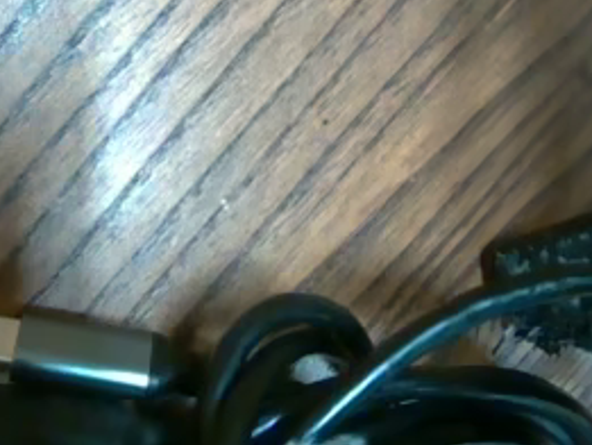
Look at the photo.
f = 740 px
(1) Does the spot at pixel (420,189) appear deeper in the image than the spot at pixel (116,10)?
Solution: Yes
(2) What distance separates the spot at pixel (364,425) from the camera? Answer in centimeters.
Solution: The spot at pixel (364,425) appears at a camera distance of 11.1 cm.
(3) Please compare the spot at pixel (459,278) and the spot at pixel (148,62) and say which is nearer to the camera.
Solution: When the spot at pixel (459,278) and the spot at pixel (148,62) are compared by distance to the camera, the closer is the spot at pixel (148,62).
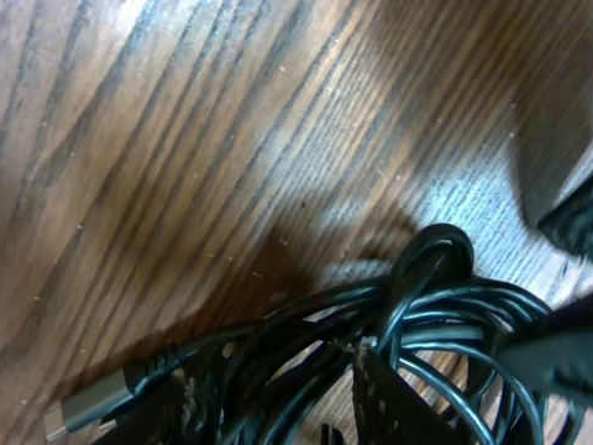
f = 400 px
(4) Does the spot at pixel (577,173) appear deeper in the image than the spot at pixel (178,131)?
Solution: Yes
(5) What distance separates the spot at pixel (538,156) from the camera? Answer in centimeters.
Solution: The spot at pixel (538,156) appears at a camera distance of 13.2 cm.
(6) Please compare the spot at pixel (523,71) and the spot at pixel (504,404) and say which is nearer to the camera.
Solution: When the spot at pixel (523,71) and the spot at pixel (504,404) are compared by distance to the camera, the closer is the spot at pixel (523,71).
